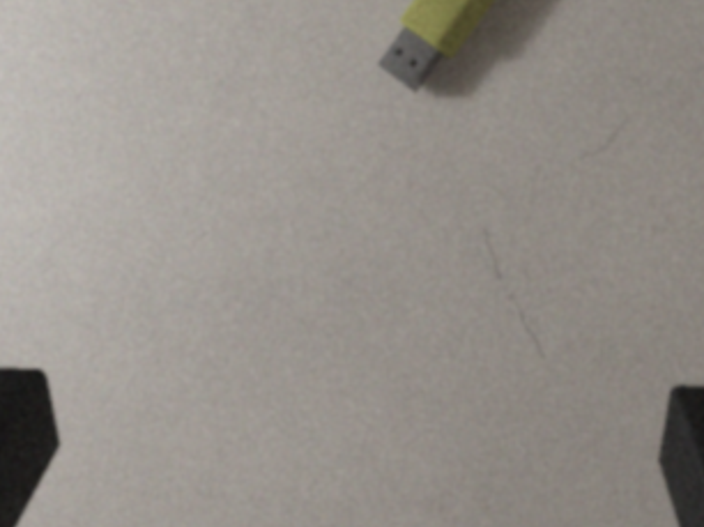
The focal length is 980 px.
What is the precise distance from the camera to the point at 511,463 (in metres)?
0.22

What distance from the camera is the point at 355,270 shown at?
0.25m

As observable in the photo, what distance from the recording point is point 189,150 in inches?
11.05

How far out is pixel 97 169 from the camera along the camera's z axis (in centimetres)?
29.5

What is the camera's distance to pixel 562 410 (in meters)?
0.22

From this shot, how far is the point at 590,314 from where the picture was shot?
221mm
